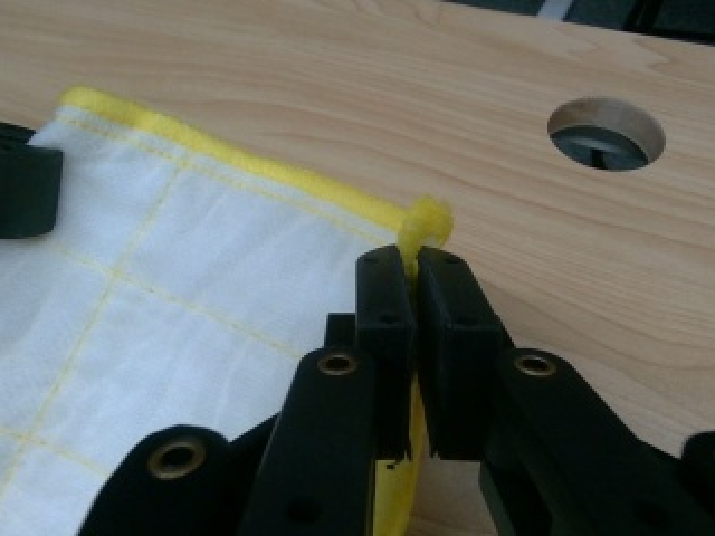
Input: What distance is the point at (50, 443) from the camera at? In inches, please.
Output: About 3.8 inches
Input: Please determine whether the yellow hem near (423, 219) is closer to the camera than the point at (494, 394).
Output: Nope
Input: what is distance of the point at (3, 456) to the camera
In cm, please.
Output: About 9.5 centimeters
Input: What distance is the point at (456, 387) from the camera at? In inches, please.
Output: About 2.9 inches
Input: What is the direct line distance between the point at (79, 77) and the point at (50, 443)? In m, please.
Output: About 0.254 meters
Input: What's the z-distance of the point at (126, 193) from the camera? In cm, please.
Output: About 11.4 centimeters
